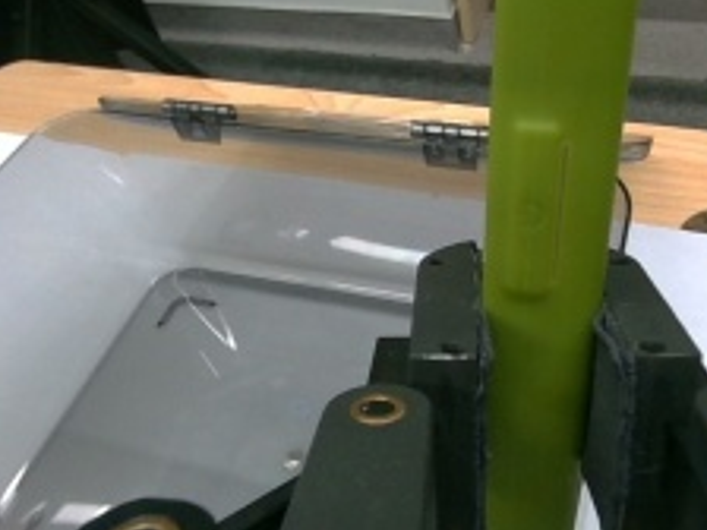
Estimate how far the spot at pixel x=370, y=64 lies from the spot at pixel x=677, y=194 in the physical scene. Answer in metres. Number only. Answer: 1.21
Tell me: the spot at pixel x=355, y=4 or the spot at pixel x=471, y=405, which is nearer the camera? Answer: spot at pixel x=471, y=405
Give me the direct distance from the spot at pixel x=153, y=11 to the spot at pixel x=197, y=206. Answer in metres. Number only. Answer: 1.56
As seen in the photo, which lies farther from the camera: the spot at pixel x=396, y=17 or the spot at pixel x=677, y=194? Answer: spot at pixel x=396, y=17
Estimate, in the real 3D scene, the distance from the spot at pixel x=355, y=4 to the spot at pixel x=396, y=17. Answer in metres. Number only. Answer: 0.13
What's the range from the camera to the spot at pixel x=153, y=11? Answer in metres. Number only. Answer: 1.78
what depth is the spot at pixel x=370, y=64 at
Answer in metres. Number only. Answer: 1.48
